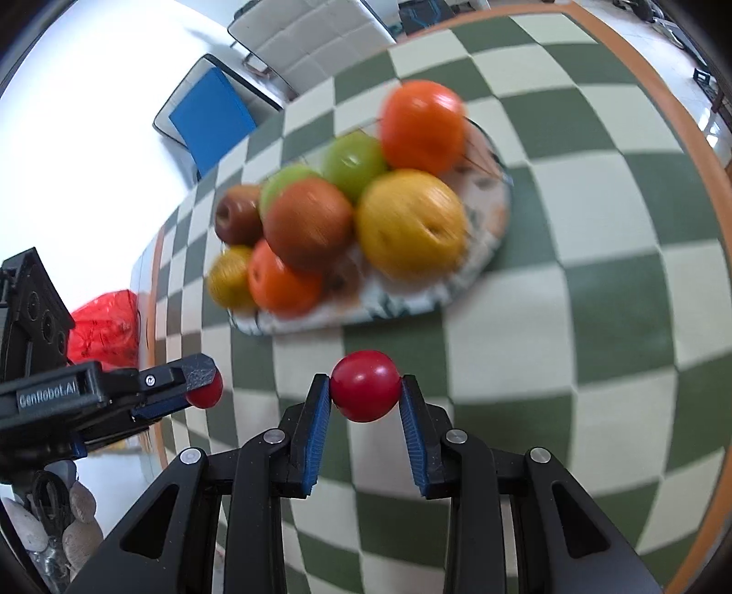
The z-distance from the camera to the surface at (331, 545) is 20 cm.
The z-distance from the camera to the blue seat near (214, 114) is 68 cm.
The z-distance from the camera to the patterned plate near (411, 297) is 16 cm.
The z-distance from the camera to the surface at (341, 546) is 19 cm.
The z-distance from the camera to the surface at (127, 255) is 67 cm.
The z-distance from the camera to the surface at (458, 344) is 17 cm.
